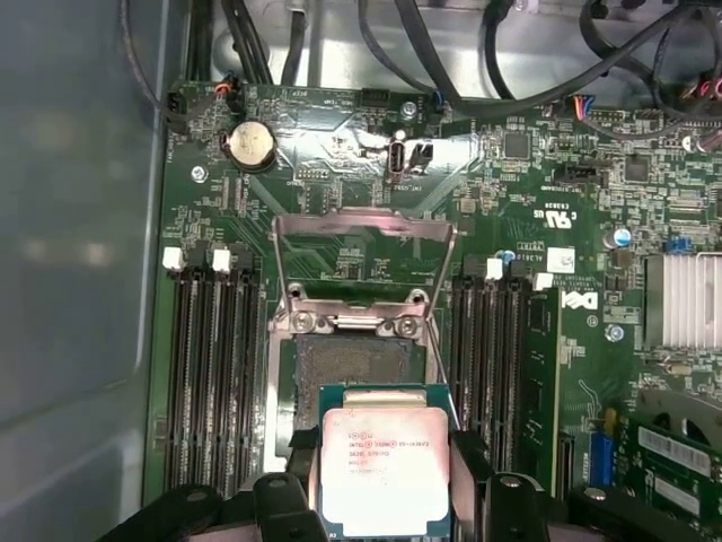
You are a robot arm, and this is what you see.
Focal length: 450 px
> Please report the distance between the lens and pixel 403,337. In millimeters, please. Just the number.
200
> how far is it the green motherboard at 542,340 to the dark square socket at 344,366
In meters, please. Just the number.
0.085
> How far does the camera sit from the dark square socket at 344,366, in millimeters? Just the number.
200
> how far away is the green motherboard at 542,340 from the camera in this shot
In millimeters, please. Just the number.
186
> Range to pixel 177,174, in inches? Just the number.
8.1
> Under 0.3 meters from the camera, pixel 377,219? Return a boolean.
True
